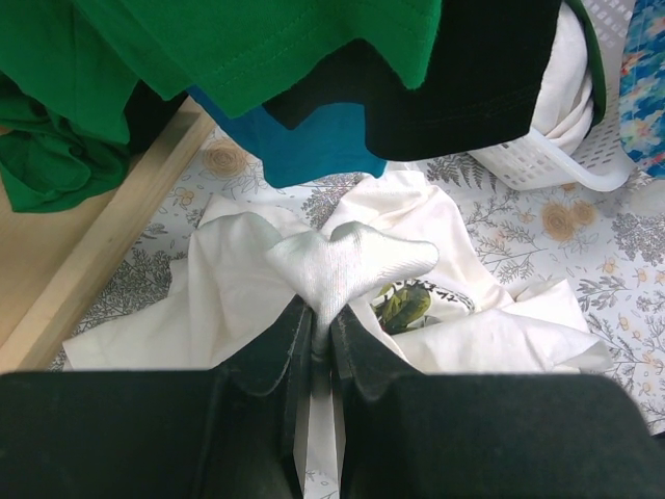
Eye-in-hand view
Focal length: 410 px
* **larger camera distance pixel column 339, row 351 or pixel column 268, row 108:** Pixel column 268, row 108.
* **camera-to-pixel column 361, row 280 distance:** 4.7 in.
* **depth to pixel column 613, row 360:** 16.8 in.
* **pixel column 265, row 346 depth:** 3.7 in.
* **pixel column 506, row 158 camera range:** 15.6 in.
